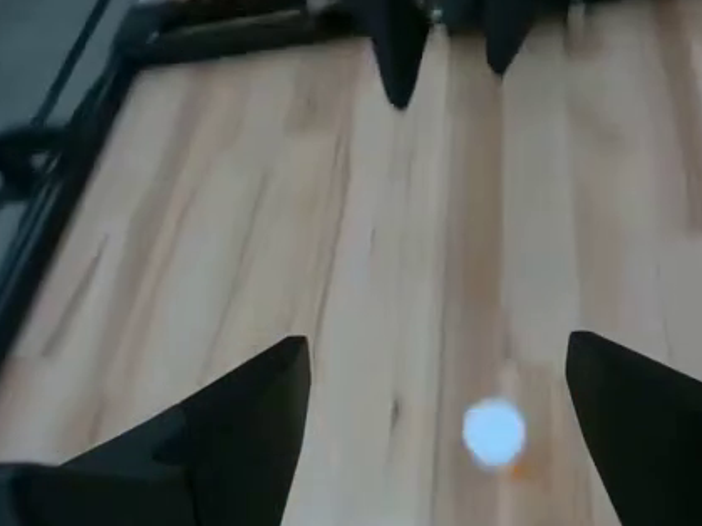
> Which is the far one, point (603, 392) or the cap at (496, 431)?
Of the pair point (603, 392) and the cap at (496, 431), the one farther out is the cap at (496, 431).
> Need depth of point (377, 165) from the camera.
Along the camera's viewing axis, point (377, 165) is 15.8in out.
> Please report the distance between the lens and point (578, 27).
The z-distance from the camera to point (578, 27) is 16.0in.
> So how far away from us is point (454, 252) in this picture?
Point (454, 252) appears at a camera distance of 13.6in.
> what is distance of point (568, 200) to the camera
The distance from the camera to point (568, 200) comes out to 13.3in.
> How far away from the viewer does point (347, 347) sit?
The z-distance from the camera to point (347, 347) is 13.2in.
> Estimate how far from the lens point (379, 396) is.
Point (379, 396) sits 12.4in from the camera.
